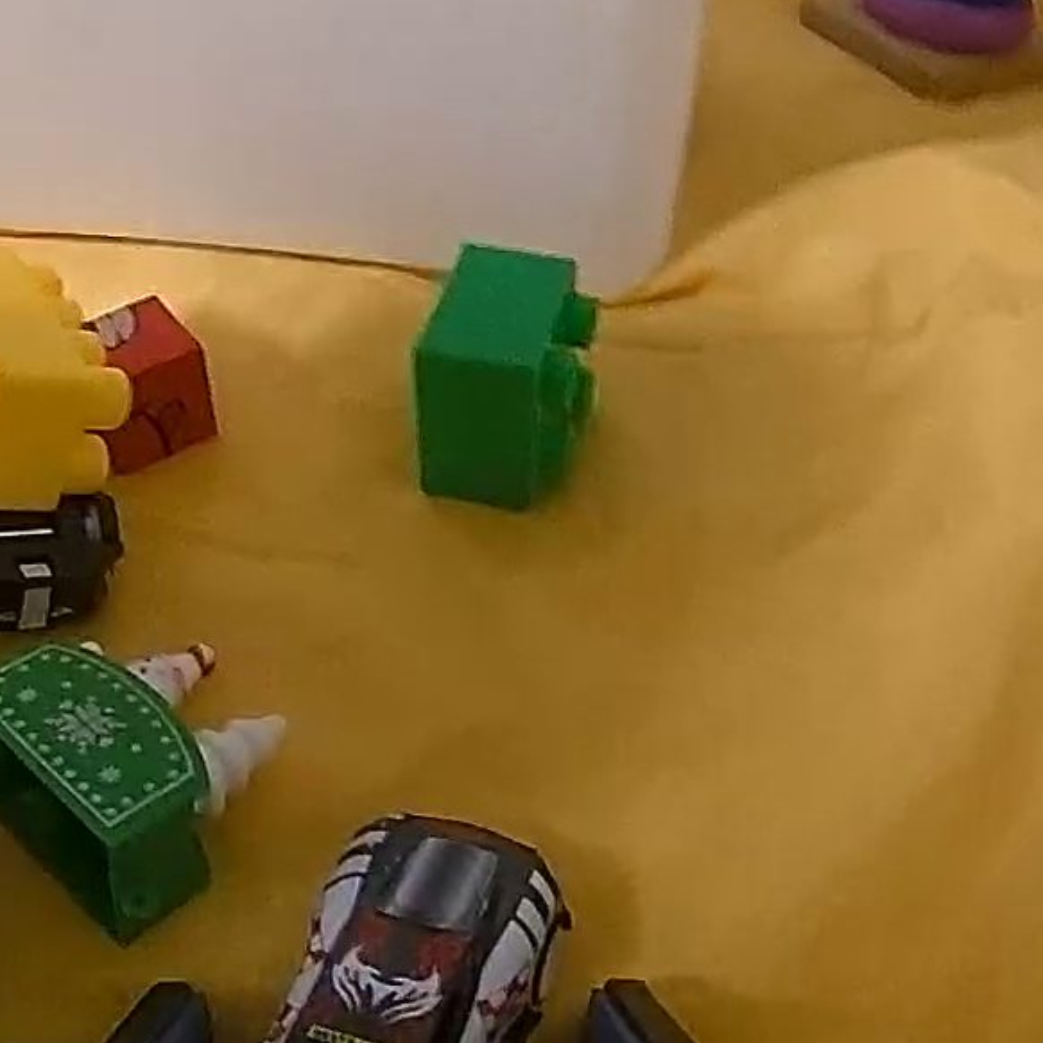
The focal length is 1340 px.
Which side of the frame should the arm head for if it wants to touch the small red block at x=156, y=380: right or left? Left
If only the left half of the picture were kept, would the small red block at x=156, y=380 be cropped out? No
